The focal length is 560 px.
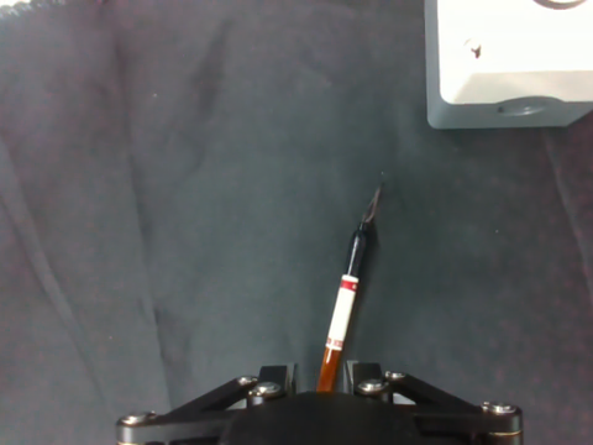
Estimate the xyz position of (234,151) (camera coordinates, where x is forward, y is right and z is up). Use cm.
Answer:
(29.3, -3.2, 3.7)

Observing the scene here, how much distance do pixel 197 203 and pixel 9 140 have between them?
0.343ft

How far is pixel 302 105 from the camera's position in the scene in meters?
0.29

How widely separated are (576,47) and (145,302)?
225 millimetres

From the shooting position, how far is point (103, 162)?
0.30 meters

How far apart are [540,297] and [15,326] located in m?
0.26

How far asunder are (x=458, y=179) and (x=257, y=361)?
5.40 inches

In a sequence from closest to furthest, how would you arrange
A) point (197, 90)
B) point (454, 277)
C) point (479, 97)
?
point (479, 97) → point (454, 277) → point (197, 90)

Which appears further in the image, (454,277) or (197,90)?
(197,90)

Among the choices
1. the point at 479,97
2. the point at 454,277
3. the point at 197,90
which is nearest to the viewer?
the point at 479,97

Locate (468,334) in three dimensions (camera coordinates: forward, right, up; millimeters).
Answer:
(273, 85, -55)

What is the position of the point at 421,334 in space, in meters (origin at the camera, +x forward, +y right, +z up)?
(0.275, 0.062, -0.056)

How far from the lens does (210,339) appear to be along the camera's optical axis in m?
0.28

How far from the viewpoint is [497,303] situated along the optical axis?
274 mm

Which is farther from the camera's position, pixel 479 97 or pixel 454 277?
pixel 454 277

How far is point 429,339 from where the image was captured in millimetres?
274

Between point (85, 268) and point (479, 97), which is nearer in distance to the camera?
point (479, 97)

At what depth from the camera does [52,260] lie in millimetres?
294

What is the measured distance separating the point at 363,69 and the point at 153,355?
181 millimetres

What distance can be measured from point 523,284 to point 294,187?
0.12 meters

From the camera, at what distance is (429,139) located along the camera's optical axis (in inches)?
11.24

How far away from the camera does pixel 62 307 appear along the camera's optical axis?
11.44 inches

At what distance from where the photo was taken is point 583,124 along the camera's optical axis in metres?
0.28
